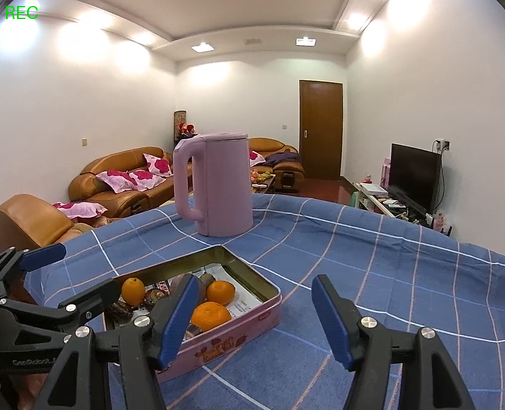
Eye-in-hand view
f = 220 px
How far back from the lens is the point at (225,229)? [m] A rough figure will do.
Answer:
0.5 m
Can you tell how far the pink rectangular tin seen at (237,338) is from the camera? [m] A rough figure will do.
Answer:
0.2 m
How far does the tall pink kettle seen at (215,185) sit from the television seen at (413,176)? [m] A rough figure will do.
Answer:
1.7 m
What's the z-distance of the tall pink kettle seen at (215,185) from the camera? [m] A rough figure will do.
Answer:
0.4 m
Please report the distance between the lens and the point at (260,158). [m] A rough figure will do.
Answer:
3.5 m
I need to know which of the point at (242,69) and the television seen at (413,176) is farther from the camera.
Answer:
the point at (242,69)
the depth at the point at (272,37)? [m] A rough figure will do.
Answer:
3.1 m
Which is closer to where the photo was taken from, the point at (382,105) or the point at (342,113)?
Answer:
the point at (382,105)
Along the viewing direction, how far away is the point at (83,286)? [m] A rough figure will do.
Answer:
0.3 m
